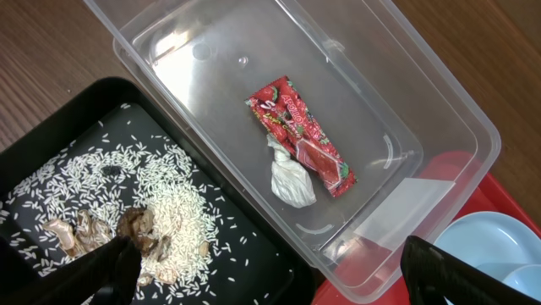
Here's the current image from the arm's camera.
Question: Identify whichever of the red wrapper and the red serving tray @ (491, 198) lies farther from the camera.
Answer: The red serving tray.

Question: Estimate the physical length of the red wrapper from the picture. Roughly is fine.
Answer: 0.13 metres.

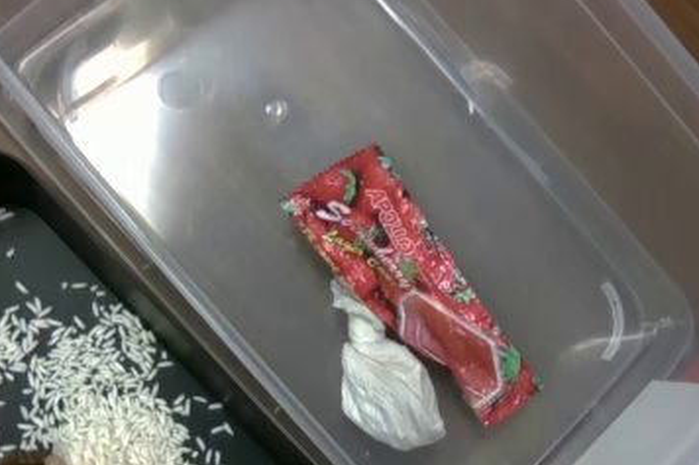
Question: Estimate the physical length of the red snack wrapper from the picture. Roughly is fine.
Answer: 0.13 metres.

